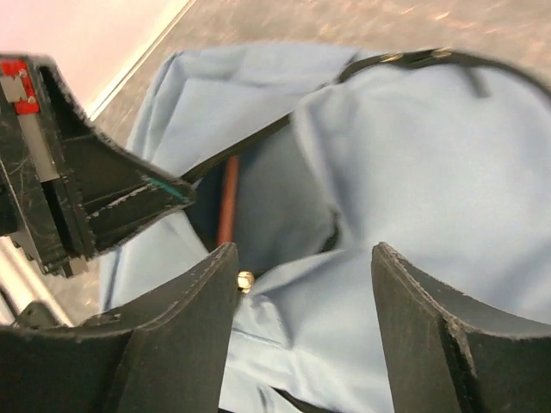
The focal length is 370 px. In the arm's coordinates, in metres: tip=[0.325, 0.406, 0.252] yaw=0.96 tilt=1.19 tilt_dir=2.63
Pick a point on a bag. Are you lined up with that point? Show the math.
Bag: pixel (416, 150)
Where the gripper would land if lowered straight down: (350, 283)
Offset right in the image ≈ 0.056 m
Offset up in the image ≈ 0.100 m
Image right, in the arm's axes = (cos(yaw), sin(yaw)) = (cos(0.96), sin(0.96)) = (0.574, 0.819)
Image up, in the arm's axes = (-sin(yaw), cos(yaw)) = (-0.819, 0.574)
Move = offset right × image right + offset up × image up = 0.056 × (0.574, 0.819) + 0.100 × (-0.819, 0.574) = (-0.050, 0.103) m
Goal = tip + move = (0.325, 0.406) + (-0.050, 0.103) = (0.275, 0.509) m
Length of the move = √((-0.050)² + 0.103²) = 0.114 m
Lined up (within 0.02 m)? 0.114 ≥ 0.02, so no
